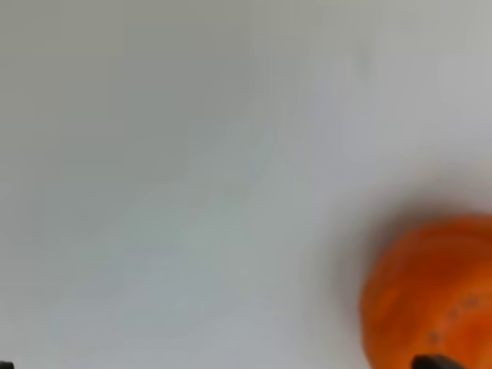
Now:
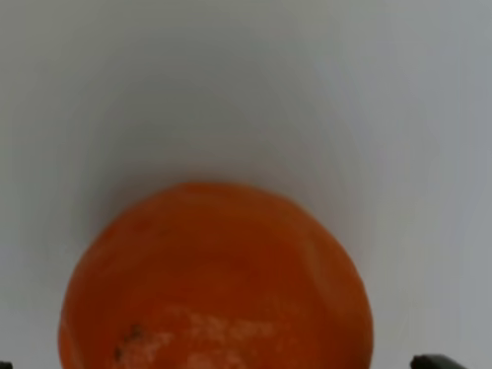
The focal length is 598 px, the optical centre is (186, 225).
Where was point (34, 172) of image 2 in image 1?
[392, 177]
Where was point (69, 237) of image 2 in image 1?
[393, 232]
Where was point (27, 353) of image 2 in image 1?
[320, 308]
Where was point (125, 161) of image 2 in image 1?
[457, 190]
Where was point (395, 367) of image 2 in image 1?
out of view
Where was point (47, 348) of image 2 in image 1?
[338, 309]
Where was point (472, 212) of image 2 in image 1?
out of view
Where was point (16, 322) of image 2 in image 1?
[324, 281]
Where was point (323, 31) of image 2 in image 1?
out of view
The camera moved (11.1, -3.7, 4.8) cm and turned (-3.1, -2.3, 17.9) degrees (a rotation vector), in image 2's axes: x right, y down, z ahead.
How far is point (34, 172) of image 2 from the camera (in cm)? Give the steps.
In image 1: (392, 177)
Lens distortion: small
Corrected for the turn = (392, 177) rotated by (3.1, 2.3, -17.9) degrees = (390, 78)
Parallax in x = 390 - 34 = 356 px
Pixels from centre = 390 - 186 = 204 px
Depth = (focal length * move right - pixels from centre * move ahead) / parallax = (598 * 11.1 - 204 * 4.8) / 356 = (6637.8 - 979.2) / 356 = 5658.6 / 356 = 15.9 cm
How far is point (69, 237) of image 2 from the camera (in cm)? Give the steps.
In image 1: (393, 232)
Lens distortion: small
Corrected for the turn = (393, 232) rotated by (3.1, 2.3, -17.9) degrees = (408, 131)
Parallax in x = 408 - 69 = 339 px
Pixels from centre = 408 - 186 = 222 px
Depth = (focal length * move right - pixels from centre * move ahead) / parallax = (598 * 11.1 - 222 * 4.8) / 339 = (6637.8 - 1065.6) / 339 = 5572.2 / 339 = 16.4 cm
